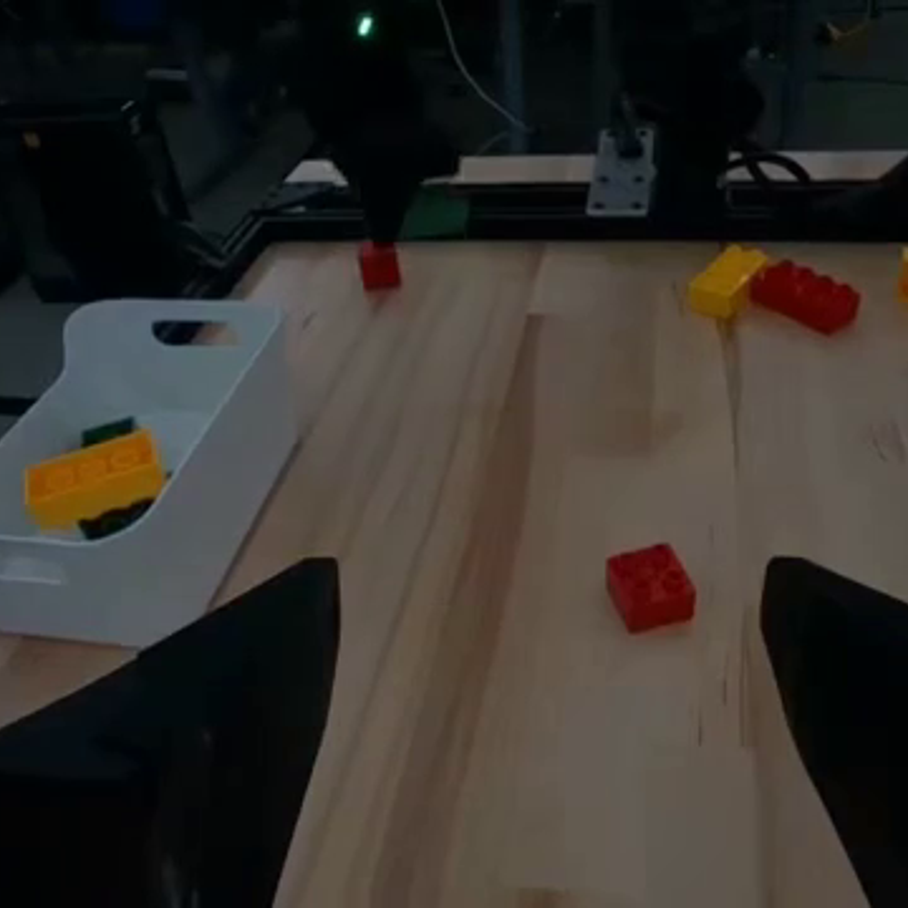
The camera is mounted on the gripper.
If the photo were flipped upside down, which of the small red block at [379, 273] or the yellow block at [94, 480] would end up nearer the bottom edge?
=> The small red block.
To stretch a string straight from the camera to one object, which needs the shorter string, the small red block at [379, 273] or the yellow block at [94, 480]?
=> The yellow block.
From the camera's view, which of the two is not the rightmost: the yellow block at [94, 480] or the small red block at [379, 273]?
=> The yellow block.
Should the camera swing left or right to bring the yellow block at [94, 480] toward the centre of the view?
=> Left.
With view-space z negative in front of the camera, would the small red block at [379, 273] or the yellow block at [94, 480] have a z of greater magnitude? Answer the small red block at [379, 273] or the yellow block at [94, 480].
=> The small red block.
